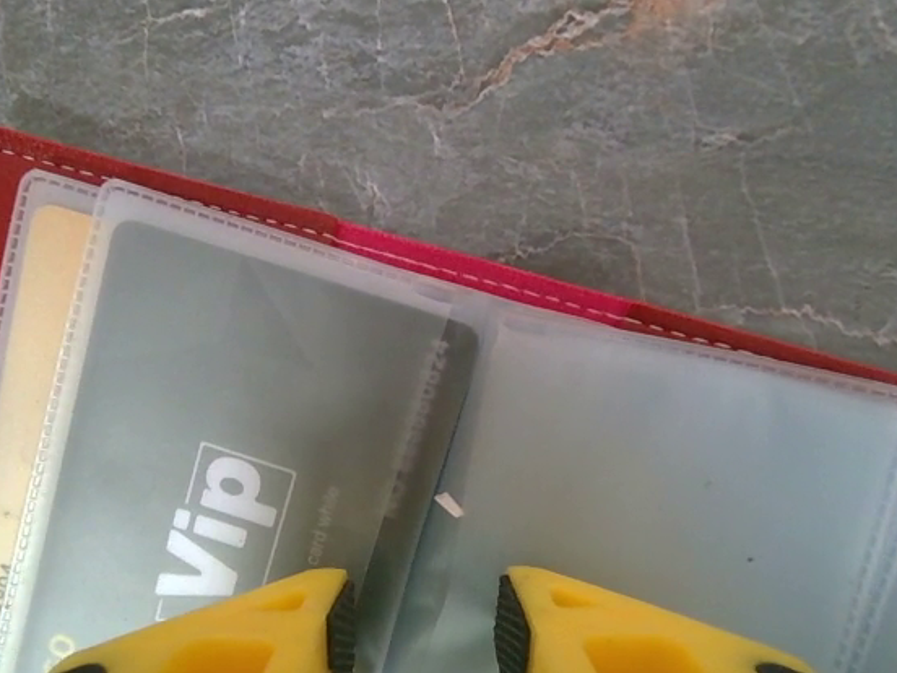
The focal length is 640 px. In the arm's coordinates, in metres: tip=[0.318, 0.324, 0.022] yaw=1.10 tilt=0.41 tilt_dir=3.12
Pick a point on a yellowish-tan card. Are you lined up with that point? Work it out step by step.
Yellowish-tan card: at (39, 379)
Where the gripper would land: (430, 594)
Gap right in the image ≈ -0.061 m
Gap up in the image ≈ 0.031 m
Image right, in the arm's axes = (cos(yaw), sin(yaw)) = (cos(1.10), sin(1.10)) = (0.454, 0.891)
Image up, in the arm's axes = (-sin(yaw), cos(yaw)) = (-0.891, 0.454)
Move = gap right × image right + gap up × image up = -0.061 × (0.454, 0.891) + 0.031 × (-0.891, 0.454) = (-0.055, -0.040) m
Target = tip + move = (0.318, 0.324) + (-0.055, -0.040) = (0.263, 0.284) m
Length of the move = √((-0.055)² + (-0.040)²) = 0.068 m
Lined up (within 0.02 m)? 0.068 ≥ 0.02, so no
